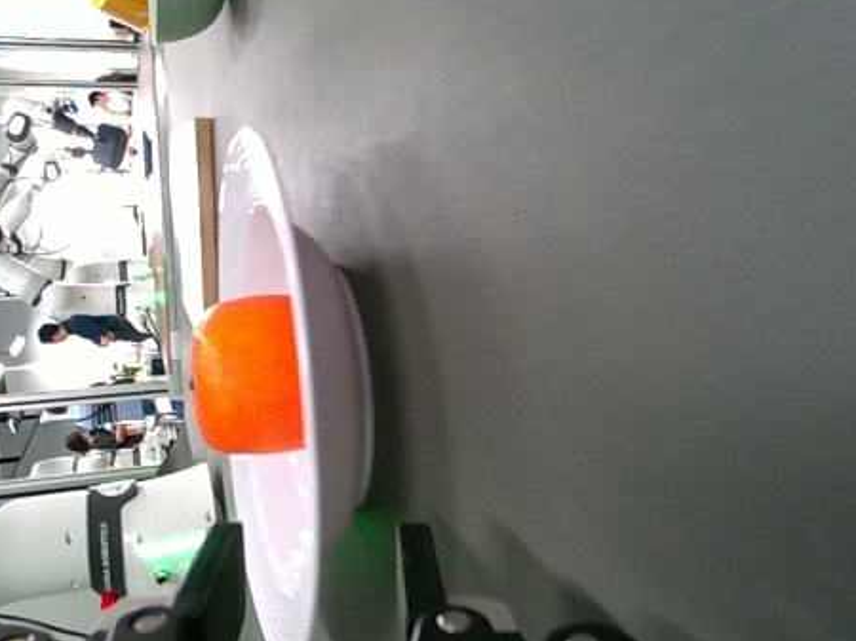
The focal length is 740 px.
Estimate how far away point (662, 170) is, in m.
0.12
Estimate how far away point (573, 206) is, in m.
0.14
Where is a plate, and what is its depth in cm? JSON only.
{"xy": [320, 485], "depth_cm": 21.2}
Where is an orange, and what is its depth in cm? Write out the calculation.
Pixel: (244, 350)
Endpoints: (239, 299), (250, 450)
Apparent span = sqrt((250 - 239)^2 + (450 - 299)^2) = 151 px
Real span: about 6.1 cm
Distance from the camera = focal length * real span / apparent span = 740 * 6.1 / 151 = 29.9 cm
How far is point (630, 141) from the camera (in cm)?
12.3
